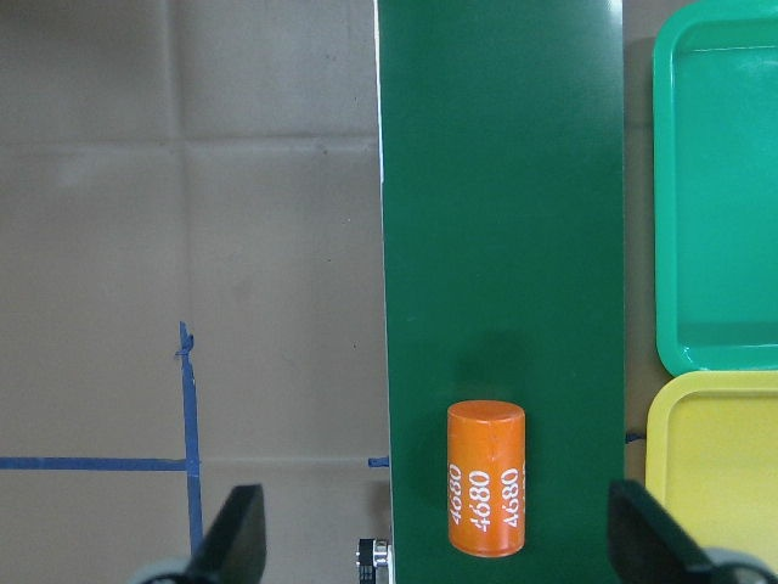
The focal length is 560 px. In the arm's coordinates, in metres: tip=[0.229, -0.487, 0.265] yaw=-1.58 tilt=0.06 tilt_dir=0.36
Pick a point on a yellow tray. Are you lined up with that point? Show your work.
Yellow tray: pixel (711, 456)
Spot straight below the gripper: (419, 374)
Error right in the picture ≈ 0.222 m
Error up in the picture ≈ -0.078 m
Picture right, in the arm's axes = (cos(yaw), sin(yaw)) = (cos(-1.58), sin(-1.58)) = (-0.009, -1.000)
Picture up, in the arm's axes = (-sin(yaw), cos(yaw)) = (1.000, -0.009)
Move = error right * picture right + error up * picture up = 0.222 * (-0.009, -1.000) + (-0.078) * (1.000, -0.009) = (-0.080, -0.221) m
Goal = tip + move = (0.229, -0.487) + (-0.080, -0.221) = (0.149, -0.708) m
Distance to move = sqrt((-0.080)^2 + (-0.221)^2) = 0.235 m
Lined up (within 0.02 m)? 0.235 >= 0.02, so no
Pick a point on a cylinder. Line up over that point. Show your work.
Cylinder: pixel (488, 483)
Spot straight below the gripper: (419, 374)
Error right in the picture ≈ 0.038 m
Error up in the picture ≈ -0.056 m
Picture right, in the arm's axes = (cos(yaw), sin(yaw)) = (cos(-1.58), sin(-1.58)) = (-0.009, -1.000)
Picture up, in the arm's axes = (-sin(yaw), cos(yaw)) = (1.000, -0.009)
Move = error right * picture right + error up * picture up = 0.038 * (-0.009, -1.000) + (-0.056) * (1.000, -0.009) = (-0.056, -0.037) m
Goal = tip + move = (0.229, -0.487) + (-0.056, -0.037) = (0.173, -0.524) m
Distance to move = sqrt((-0.056)^2 + (-0.037)^2) = 0.067 m
Lined up already (within 0.02 m)? 0.067 >= 0.02, so no
